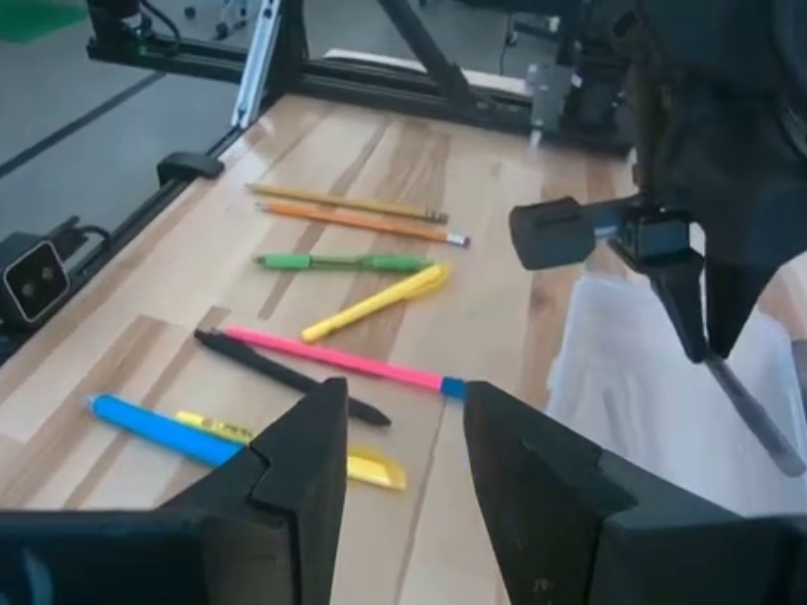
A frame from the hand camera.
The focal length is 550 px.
**Question:** If a strip of tape covers one side edge of the picture far enough to hide the black pen at pixel (214,341) but not the green pen at pixel (394,263), which edge is it on: left or right?
**Answer:** left

**Question:** Suppose the black pen at pixel (214,341) is pushed on its left side, camera view. Does it slide toward the green pen at pixel (394,263)?
**Answer:** yes

**Question:** With the picture turned half a revolution, where would the pink highlighter at pixel (446,385) lie relative to the gripper, right or left?
**Answer:** left

